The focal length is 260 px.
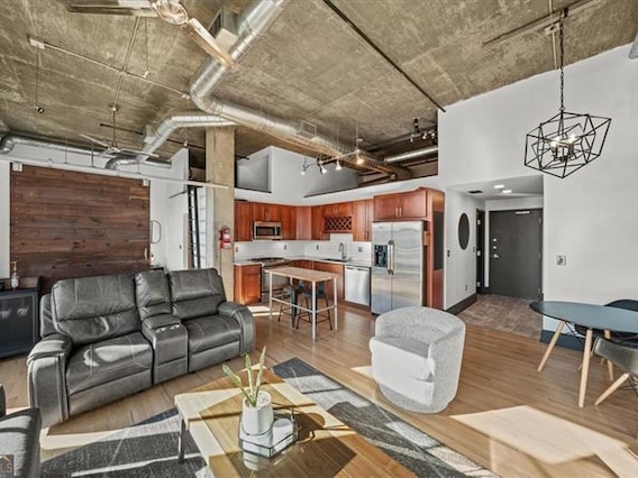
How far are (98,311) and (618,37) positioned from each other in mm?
6648

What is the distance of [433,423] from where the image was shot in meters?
2.26

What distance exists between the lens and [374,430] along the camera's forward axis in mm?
2146

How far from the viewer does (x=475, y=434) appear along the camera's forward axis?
7.10 ft

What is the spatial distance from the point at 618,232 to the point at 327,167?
582 centimetres

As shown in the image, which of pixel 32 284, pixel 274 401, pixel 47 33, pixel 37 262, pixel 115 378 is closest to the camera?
pixel 274 401

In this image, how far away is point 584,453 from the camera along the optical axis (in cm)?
203

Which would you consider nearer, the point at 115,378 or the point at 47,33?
the point at 115,378

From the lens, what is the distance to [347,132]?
19.1ft

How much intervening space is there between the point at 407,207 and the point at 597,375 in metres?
3.10

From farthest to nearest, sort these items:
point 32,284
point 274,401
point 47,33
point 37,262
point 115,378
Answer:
1. point 37,262
2. point 32,284
3. point 47,33
4. point 115,378
5. point 274,401

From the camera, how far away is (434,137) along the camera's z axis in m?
5.70

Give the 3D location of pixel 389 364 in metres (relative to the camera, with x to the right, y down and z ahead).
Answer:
(0.64, 1.17, 2.53)

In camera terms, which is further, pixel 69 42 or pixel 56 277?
pixel 56 277

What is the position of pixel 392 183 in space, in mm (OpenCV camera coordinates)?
(1579, -1221, 5909)

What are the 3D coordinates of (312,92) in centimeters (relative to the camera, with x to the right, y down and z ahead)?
(-12, -233, 421)

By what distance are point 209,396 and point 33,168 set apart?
6.04 m

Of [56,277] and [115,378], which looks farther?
[56,277]

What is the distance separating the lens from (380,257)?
17.1 ft

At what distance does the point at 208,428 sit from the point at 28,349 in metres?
3.58

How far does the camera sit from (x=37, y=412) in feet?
5.02

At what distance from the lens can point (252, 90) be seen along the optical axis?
4.09 metres

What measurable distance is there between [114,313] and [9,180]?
10.7ft
